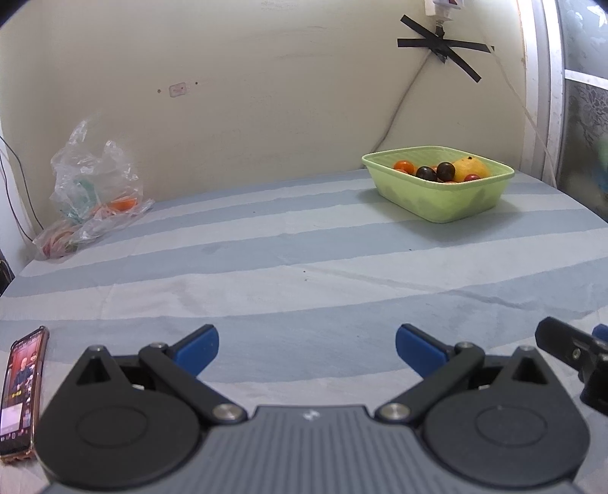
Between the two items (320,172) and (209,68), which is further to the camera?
(320,172)

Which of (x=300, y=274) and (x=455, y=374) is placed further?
(x=300, y=274)

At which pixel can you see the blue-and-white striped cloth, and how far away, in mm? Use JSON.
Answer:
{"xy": [304, 258], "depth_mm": 274}

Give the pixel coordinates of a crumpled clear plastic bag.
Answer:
(94, 189)

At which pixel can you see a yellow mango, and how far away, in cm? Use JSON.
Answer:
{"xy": [470, 168], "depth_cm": 29.7}

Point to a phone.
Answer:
(23,396)

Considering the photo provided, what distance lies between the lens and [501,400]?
52mm

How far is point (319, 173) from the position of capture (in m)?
0.532

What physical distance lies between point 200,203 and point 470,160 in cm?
42.8

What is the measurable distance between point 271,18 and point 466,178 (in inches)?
16.37

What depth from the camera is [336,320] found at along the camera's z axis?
0.204 meters

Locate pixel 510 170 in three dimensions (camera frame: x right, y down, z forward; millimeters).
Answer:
(268, -123, 296)

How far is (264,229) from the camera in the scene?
13.16 inches

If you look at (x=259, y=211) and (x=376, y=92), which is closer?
(x=259, y=211)

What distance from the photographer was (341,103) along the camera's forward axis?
0.458 metres

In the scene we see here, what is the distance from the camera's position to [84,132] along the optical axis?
0.390 meters

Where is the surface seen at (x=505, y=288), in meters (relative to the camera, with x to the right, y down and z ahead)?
(0.167, 0.023, 0.200)

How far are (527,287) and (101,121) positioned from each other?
0.724 meters

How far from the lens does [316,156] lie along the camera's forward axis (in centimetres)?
51.3

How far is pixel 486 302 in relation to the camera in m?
0.193

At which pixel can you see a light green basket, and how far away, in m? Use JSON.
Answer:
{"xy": [447, 201], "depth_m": 0.271}

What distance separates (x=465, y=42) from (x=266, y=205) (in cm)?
52.0
